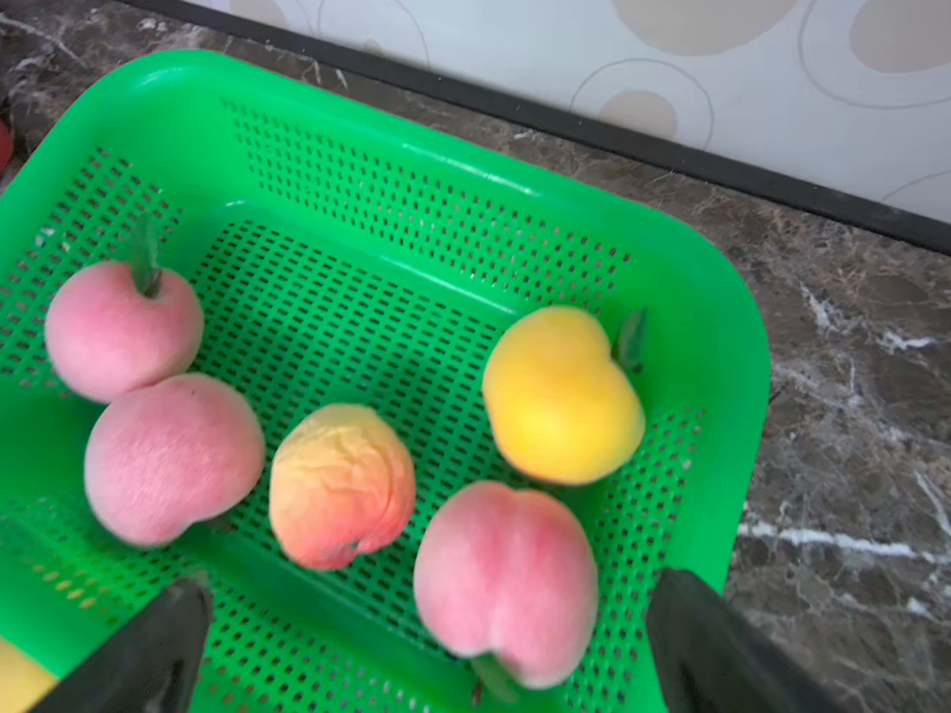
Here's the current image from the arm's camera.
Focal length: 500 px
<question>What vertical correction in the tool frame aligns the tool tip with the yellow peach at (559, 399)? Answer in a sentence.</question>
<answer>It's 4.7cm down in the gripper's frame.</answer>
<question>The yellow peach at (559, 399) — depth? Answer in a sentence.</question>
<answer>The depth is 22.9cm.</answer>
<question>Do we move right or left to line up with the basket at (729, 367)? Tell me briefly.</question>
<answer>Right, as far as I can tell.</answer>
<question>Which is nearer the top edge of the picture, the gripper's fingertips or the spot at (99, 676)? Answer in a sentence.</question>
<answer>The gripper's fingertips are nearer the top of the picture than the spot at (99, 676).</answer>
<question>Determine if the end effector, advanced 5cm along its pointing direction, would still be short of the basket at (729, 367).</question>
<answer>yes</answer>
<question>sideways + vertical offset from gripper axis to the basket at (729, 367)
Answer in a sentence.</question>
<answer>Move the gripper 12.3cm right and 2.2cm down.</answer>
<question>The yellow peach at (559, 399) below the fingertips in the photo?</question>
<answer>No.</answer>
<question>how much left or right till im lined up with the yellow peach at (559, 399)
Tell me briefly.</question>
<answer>Approximately 5.7cm right.</answer>
